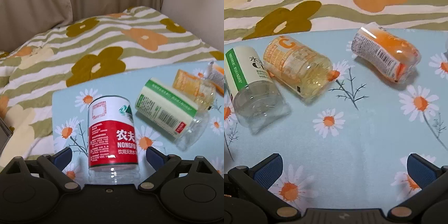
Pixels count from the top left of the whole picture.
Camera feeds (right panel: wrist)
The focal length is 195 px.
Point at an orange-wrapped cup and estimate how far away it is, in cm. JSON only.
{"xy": [386, 53], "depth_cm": 24.0}
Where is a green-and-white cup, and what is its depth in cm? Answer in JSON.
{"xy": [249, 85], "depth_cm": 20.7}
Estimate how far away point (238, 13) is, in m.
0.680
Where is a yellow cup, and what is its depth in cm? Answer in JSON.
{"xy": [296, 66], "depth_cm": 22.8}
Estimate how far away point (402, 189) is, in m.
0.212
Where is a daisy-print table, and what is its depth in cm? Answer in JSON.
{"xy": [366, 132], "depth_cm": 24.5}
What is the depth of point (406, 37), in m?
0.327
